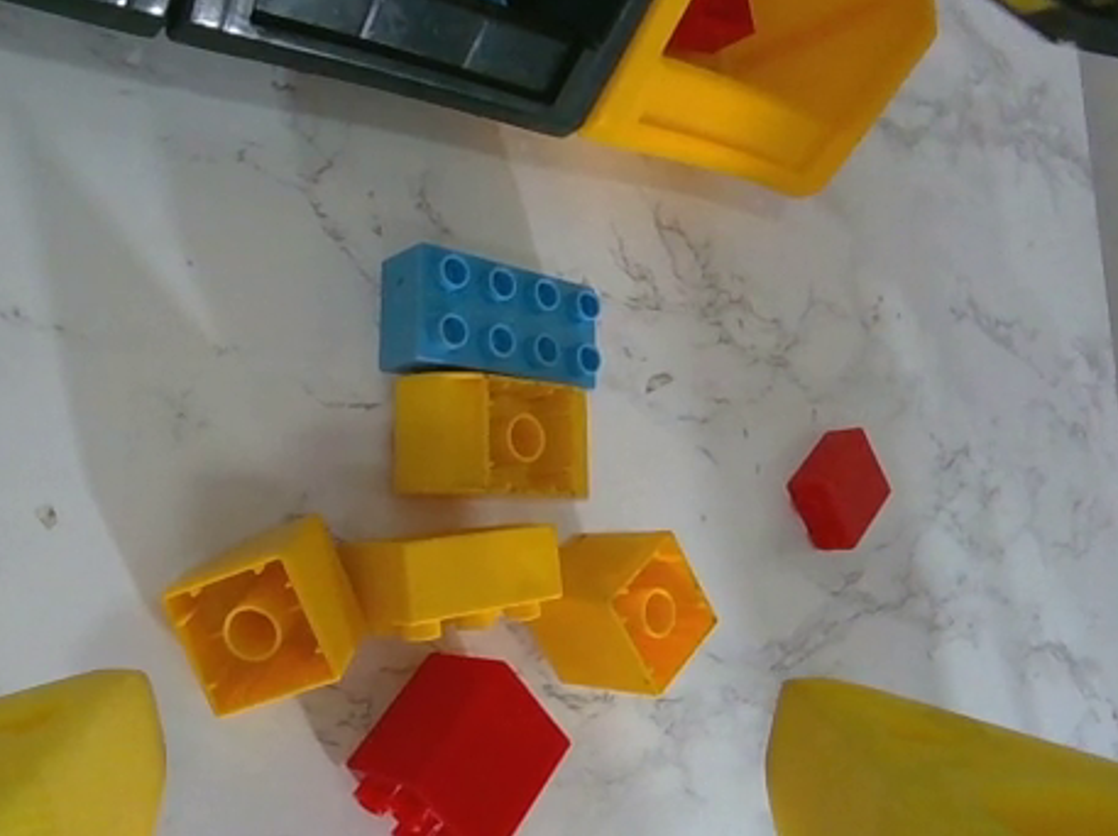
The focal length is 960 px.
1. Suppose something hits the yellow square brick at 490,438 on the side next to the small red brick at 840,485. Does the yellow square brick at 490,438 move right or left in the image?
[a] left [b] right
[a]
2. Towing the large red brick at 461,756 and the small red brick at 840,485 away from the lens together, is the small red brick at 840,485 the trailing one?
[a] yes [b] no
[b]
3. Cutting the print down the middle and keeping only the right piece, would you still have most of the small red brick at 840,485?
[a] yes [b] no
[a]
